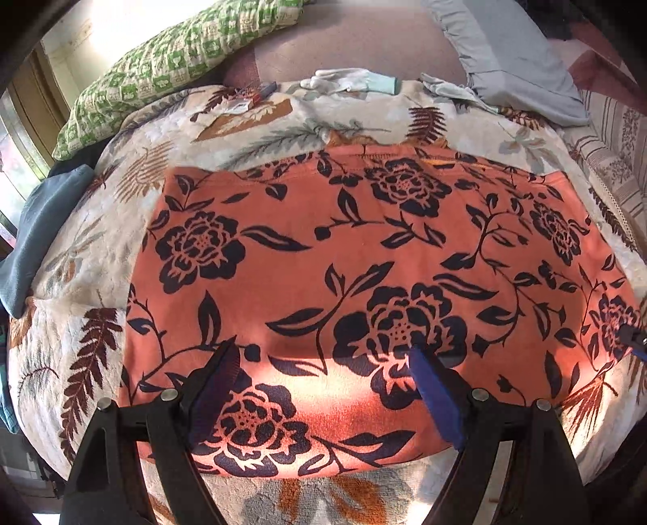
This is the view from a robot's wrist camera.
Pixel (468, 192) and pixel (175, 251): which of them is farther from the lens? Answer: pixel (468, 192)
what is distance of pixel (490, 165) to the camera
Measure in centimeters. Digits only. Answer: 21.9
Distance of pixel (400, 177) from the lens? Measure in centimeters. Digits only. Answer: 19.6
Compute the depth of pixel (158, 330) in camera coordinates. Measure in centimeters. Digits only. Answer: 13.1
Compute the depth of pixel (522, 203) in camera coordinates. Measure in centimeters. Digits only. Answer: 18.0
For this image, determine the depth of pixel (481, 362). Measure in centimeters. Digits only. Answer: 10.8
